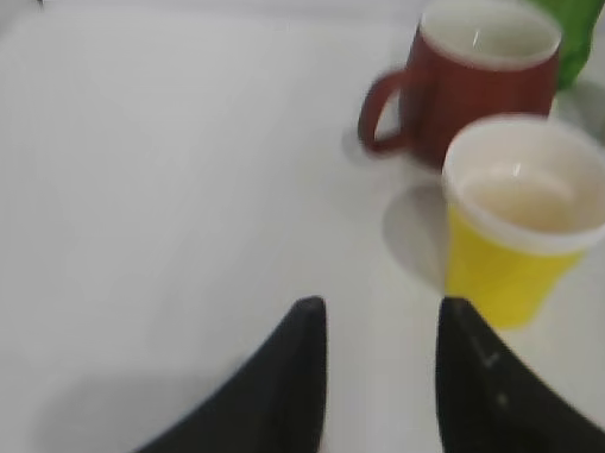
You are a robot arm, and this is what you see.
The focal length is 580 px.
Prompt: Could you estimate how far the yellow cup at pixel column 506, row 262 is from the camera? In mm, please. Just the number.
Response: 233

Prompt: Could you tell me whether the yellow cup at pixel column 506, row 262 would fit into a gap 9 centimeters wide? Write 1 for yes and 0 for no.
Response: 1

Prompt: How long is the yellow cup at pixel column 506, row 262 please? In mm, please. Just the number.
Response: 93

